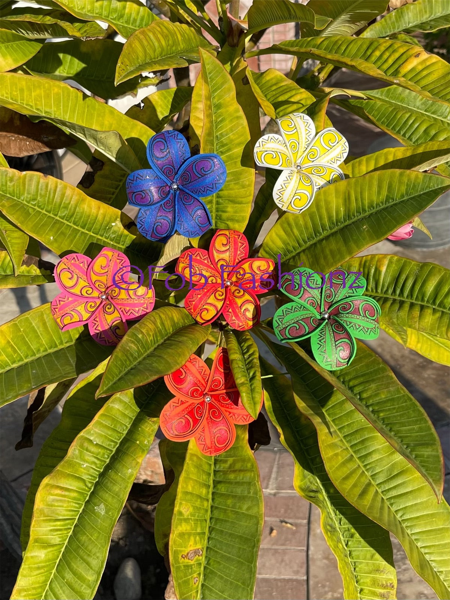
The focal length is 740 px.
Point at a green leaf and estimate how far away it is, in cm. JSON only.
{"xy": [63, 438], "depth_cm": 65.1}
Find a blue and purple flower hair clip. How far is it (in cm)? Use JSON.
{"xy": [175, 188], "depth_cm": 65.7}
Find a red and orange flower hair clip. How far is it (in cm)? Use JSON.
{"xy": [204, 405], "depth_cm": 63.1}
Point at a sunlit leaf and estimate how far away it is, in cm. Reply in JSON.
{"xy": [153, 350], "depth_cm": 57.9}
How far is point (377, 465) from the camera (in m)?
0.617
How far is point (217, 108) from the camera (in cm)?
66.9
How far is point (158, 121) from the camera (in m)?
0.782
